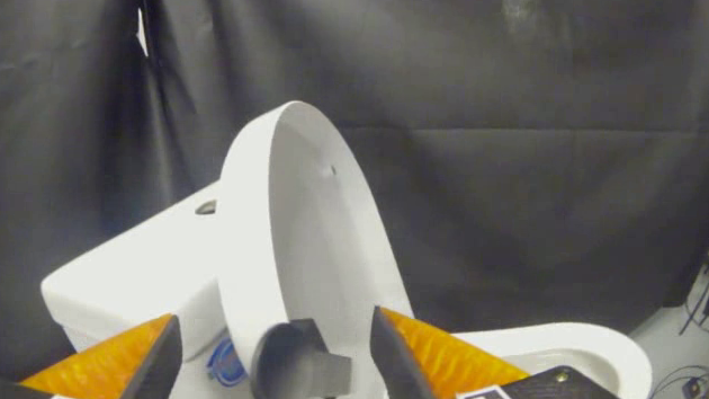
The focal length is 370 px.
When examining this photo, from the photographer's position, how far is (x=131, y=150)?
0.63 m

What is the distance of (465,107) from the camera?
0.64m

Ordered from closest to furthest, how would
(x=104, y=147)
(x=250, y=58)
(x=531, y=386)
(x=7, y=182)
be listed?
(x=531, y=386)
(x=7, y=182)
(x=104, y=147)
(x=250, y=58)

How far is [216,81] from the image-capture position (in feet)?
2.11

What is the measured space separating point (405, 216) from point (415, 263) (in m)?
0.12

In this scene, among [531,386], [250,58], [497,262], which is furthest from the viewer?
[497,262]

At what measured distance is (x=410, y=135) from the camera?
675 millimetres

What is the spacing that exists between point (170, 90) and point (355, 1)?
0.42 m

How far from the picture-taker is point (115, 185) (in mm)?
597

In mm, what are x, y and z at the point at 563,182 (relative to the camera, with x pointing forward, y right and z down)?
(652, 421, -32)

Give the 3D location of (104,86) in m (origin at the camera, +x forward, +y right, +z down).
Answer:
(0.532, -0.450, -0.239)

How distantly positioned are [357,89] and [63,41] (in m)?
0.57

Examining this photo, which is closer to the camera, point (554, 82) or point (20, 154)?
point (20, 154)

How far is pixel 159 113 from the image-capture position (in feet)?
2.14

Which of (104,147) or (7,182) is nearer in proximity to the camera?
(7,182)

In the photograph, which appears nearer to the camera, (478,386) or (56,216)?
(478,386)

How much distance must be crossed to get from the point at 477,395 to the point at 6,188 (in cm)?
72.2

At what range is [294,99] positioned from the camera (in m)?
0.68

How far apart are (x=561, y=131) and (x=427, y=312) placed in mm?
530

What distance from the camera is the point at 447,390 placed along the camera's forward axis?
95mm

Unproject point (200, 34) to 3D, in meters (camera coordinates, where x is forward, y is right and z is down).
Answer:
(0.604, -0.285, -0.370)

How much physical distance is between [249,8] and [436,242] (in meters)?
0.65

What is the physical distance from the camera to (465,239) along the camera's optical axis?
0.73 m
